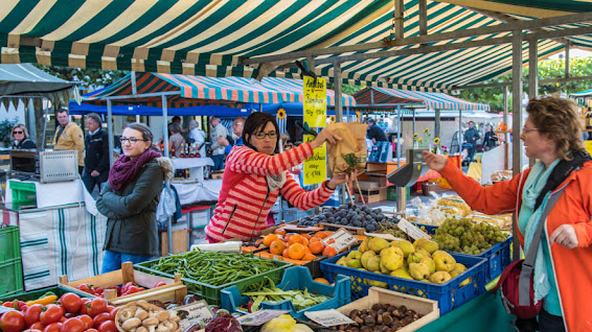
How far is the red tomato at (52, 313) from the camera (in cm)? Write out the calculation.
Opposite edges: (40, 314), (64, 314)
Real size ≈ 10.3 cm
Size in the image = 64 - 40 = 24 px
Focal length ≈ 510 px
Distance from the camera = focal length · real size / size in the image = 510 · 10.3 / 24 = 218.9 cm
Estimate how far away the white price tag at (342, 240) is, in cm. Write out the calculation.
Opposite edges: (327, 246), (350, 232)
Real size ≈ 18.7 cm
Size in the image = √((350 - 327)² + (246 - 232)²) = 27 px
Distance from the camera = focal length · real size / size in the image = 510 · 18.7 / 27 = 353.2 cm
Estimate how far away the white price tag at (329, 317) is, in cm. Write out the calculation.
Opposite edges: (304, 313), (355, 322)
Real size ≈ 24.2 cm
Size in the image = √((355 - 304)² + (322 - 313)²) = 52 px
Distance from the camera = focal length · real size / size in the image = 510 · 24.2 / 52 = 237.3 cm
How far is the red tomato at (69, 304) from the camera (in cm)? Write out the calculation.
Opposite edges: (59, 301), (82, 302)
Real size ≈ 10.4 cm
Size in the image = √((82 - 59)² + (302 - 301)²) = 23 px
Distance from the camera = focal length · real size / size in the image = 510 · 10.4 / 23 = 230.6 cm
